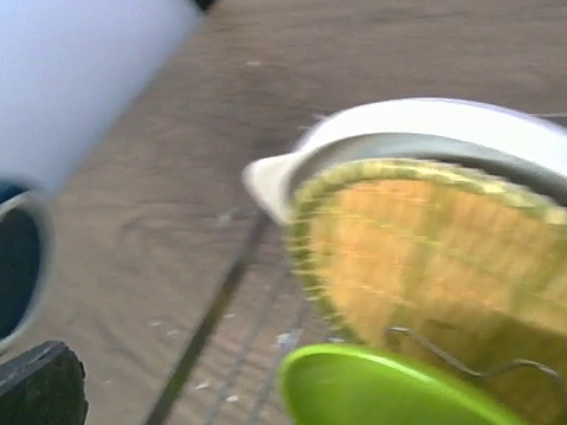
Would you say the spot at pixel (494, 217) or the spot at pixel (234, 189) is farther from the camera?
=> the spot at pixel (234, 189)
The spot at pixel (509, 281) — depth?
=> 21.5 centimetres
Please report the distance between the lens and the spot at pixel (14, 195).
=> 24.0 centimetres
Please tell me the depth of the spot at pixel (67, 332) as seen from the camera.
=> 56.4 centimetres
